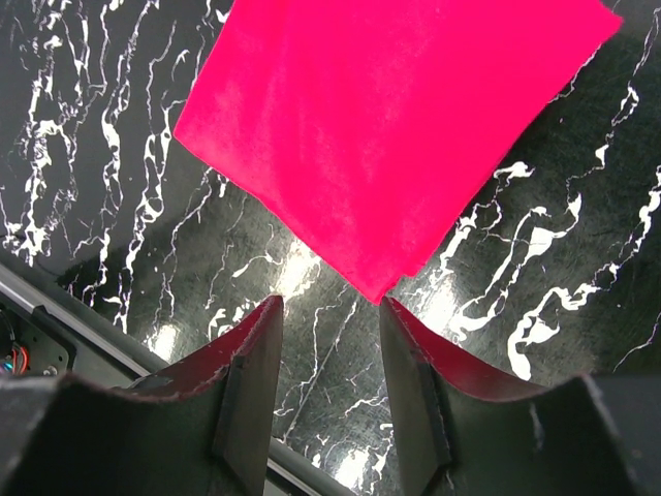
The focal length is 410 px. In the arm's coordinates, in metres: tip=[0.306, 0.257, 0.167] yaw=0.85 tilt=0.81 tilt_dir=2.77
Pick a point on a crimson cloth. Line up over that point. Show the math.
Crimson cloth: pixel (364, 116)
Where the gripper would land: (402, 257)
Offset right in the image ≈ -0.026 m
Offset up in the image ≈ 0.094 m
Image right, in the arm's axes = (cos(yaw), sin(yaw)) = (cos(0.85), sin(0.85)) = (0.660, 0.751)
Image up, in the arm's axes = (-sin(yaw), cos(yaw)) = (-0.751, 0.660)
Move = offset right × image right + offset up × image up = -0.026 × (0.660, 0.751) + 0.094 × (-0.751, 0.660) = (-0.088, 0.043) m
New position = tip + move = (0.306, 0.257) + (-0.088, 0.043) = (0.218, 0.300) m
Length of the move = √((-0.088)² + 0.043²) = 0.098 m
Lined up already (within 0.02 m)? 0.098 ≥ 0.02, so no
